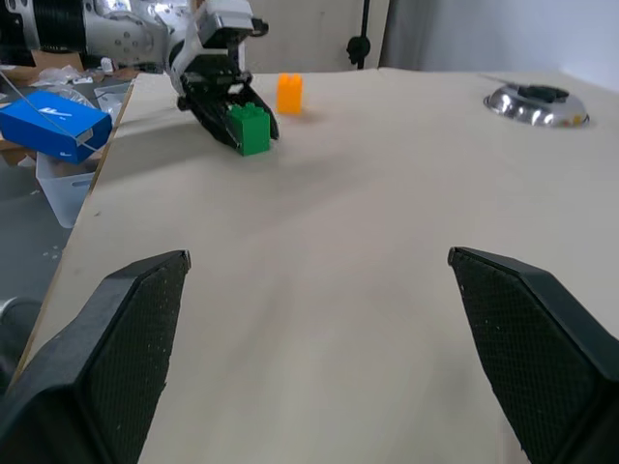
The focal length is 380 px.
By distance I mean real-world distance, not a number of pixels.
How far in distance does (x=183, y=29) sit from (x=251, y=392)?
0.364m

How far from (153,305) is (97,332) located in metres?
0.018

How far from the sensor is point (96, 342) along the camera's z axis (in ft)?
0.194

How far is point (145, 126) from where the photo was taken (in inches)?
17.62

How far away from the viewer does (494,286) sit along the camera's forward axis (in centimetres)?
8.2

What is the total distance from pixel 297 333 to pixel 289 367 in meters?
0.022

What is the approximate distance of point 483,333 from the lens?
88 mm

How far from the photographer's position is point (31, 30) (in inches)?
13.59

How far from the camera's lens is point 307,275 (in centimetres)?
25.0

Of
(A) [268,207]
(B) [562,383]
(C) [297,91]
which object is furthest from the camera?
(C) [297,91]

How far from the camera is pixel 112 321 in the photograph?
6.3 cm

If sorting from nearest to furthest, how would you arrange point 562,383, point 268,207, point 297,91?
point 562,383, point 268,207, point 297,91

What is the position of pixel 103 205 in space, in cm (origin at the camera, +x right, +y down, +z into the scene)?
(-16.5, -2.0, 31.5)

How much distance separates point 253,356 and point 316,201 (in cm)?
15.9

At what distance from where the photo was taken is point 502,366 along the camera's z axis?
0.079m

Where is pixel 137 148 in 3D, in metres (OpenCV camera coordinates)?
(-0.174, -0.086, 0.401)

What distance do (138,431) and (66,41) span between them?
41.6 cm

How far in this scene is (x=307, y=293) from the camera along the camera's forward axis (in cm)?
23.8

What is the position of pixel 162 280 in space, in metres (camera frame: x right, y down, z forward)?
(-0.031, 0.011, 0.084)

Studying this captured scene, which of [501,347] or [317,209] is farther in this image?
[317,209]

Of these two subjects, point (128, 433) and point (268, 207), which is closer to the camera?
point (128, 433)

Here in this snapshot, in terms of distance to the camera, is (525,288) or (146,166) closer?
(525,288)

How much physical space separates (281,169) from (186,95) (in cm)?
12.8
